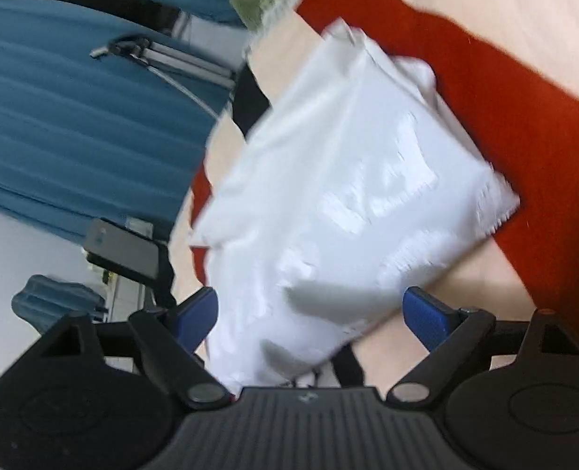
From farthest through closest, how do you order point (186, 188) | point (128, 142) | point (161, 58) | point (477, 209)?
point (186, 188) → point (128, 142) → point (161, 58) → point (477, 209)

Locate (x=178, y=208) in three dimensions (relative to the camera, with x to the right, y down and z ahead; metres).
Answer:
(-0.639, -0.146, 1.930)

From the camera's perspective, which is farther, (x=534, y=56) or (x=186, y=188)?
(x=186, y=188)

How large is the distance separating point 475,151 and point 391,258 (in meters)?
0.08

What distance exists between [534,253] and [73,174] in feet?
6.67

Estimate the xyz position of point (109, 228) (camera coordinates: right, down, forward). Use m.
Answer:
(-0.849, -0.019, 1.499)

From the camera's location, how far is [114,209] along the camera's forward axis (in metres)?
1.85

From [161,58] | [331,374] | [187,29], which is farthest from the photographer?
[187,29]

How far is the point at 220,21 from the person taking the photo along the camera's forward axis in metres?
1.33

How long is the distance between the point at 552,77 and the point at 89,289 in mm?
2123

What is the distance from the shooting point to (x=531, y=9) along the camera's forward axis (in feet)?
0.51

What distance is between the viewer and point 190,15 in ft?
4.29

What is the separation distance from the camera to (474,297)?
162 mm

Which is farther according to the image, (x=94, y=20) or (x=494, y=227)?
(x=94, y=20)

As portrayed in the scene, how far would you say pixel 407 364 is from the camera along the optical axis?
0.18m

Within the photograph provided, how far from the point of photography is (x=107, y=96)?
143.2 centimetres

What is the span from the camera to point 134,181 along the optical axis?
1.77 m

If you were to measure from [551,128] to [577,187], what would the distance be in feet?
0.13

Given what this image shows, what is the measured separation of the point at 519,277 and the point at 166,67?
1427 mm

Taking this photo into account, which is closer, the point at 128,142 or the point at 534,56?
the point at 534,56

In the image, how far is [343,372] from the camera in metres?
0.22

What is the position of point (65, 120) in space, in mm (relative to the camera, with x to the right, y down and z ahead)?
(-1154, -557, 1450)

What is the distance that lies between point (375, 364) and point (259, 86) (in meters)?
0.41
